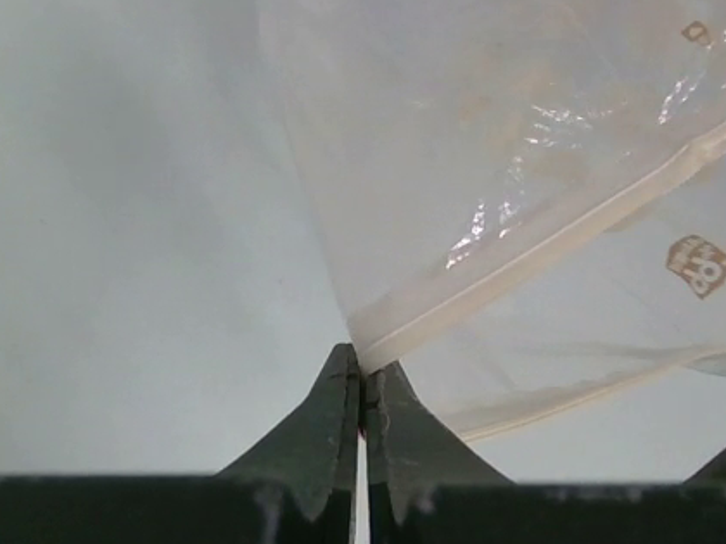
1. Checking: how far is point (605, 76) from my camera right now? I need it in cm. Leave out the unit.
36.2
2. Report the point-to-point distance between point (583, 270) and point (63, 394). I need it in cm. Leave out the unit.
28.6
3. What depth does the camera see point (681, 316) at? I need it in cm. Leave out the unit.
39.0
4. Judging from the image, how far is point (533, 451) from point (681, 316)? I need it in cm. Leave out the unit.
11.8
